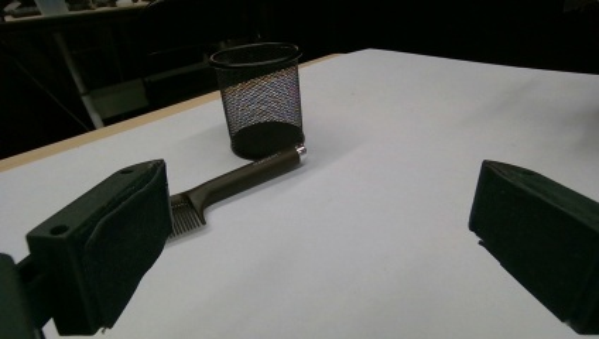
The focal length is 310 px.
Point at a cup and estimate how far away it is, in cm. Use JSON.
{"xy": [254, 67], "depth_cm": 26.1}
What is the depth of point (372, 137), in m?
0.343
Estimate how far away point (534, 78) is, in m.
0.469
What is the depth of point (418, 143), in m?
0.326
